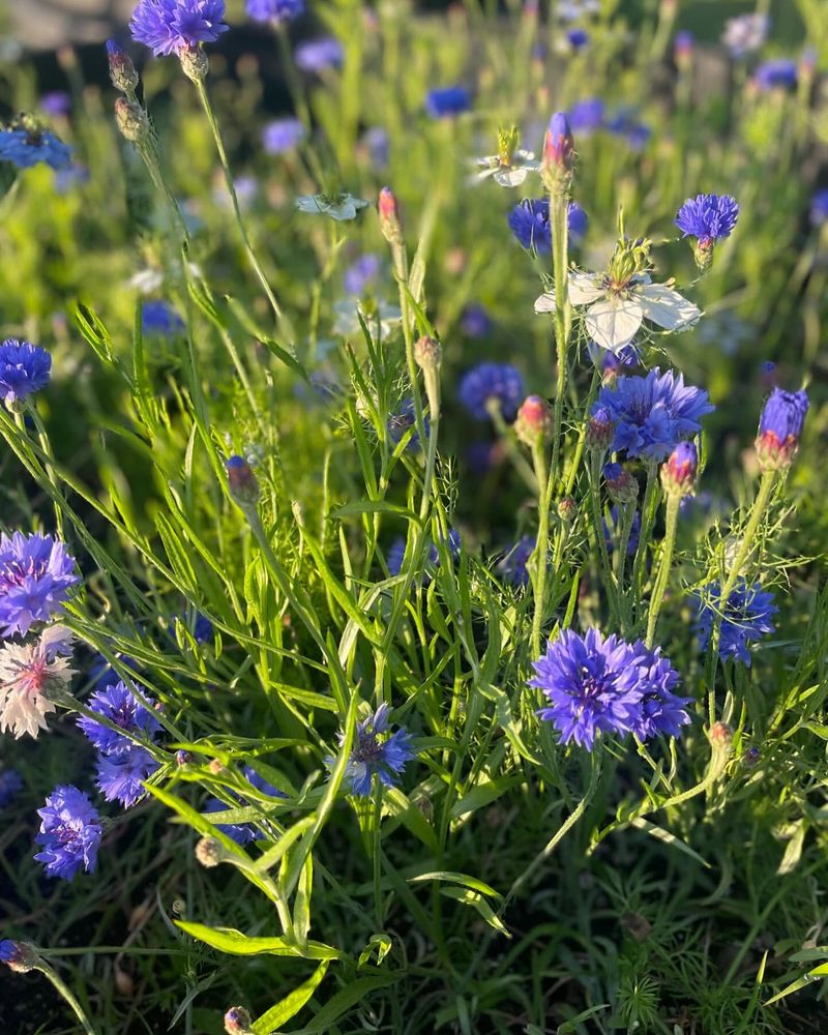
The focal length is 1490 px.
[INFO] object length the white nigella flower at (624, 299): 2.4 inches
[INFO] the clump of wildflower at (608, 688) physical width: 2.1 inches
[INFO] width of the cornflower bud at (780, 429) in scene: 0.6 inches
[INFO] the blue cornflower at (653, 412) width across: 1.9 inches
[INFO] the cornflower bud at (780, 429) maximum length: 1.1 inches
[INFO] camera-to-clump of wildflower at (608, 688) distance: 20.7 inches
